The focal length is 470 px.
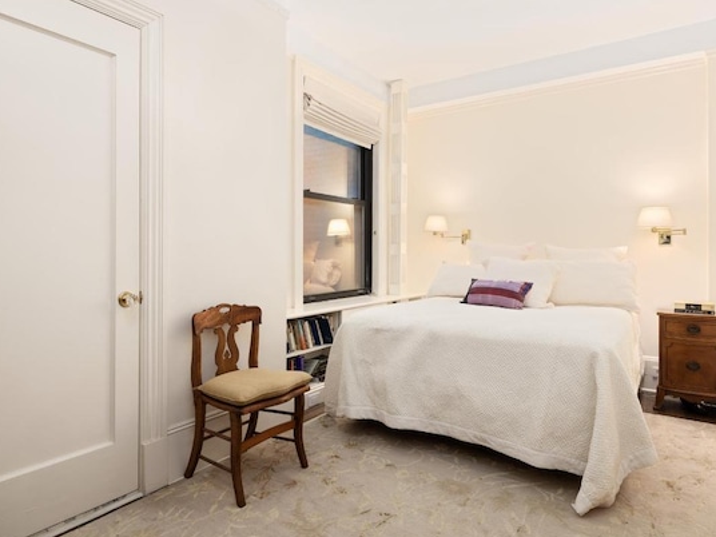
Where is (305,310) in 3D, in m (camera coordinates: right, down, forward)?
(-0.37, 0.30, 3.36)

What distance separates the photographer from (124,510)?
200cm

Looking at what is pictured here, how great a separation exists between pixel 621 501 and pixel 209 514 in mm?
1742

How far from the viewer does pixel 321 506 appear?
1.99 metres

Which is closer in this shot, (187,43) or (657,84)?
(187,43)

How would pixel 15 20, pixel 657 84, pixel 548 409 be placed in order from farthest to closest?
1. pixel 657 84
2. pixel 548 409
3. pixel 15 20

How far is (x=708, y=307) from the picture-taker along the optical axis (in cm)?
311

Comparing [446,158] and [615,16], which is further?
[446,158]

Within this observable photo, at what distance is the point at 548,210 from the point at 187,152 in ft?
10.1

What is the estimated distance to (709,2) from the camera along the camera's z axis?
3.07 meters

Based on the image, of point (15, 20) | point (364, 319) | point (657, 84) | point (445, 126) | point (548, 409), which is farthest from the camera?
point (445, 126)

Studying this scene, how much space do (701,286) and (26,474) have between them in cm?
420

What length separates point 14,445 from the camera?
5.78 ft

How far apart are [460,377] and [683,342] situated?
5.94 ft

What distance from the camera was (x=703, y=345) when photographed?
3051 mm

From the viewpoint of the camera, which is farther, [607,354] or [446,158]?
[446,158]

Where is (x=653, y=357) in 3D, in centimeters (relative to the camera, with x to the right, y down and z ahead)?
(233, 70, 364)

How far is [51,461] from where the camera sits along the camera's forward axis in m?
1.87

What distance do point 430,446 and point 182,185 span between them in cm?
189

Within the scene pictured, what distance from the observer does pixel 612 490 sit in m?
1.86

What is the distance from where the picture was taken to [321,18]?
11.1 feet

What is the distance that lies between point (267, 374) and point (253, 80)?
1613 mm

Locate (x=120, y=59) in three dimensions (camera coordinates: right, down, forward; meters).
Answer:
(-1.01, -0.89, 2.08)
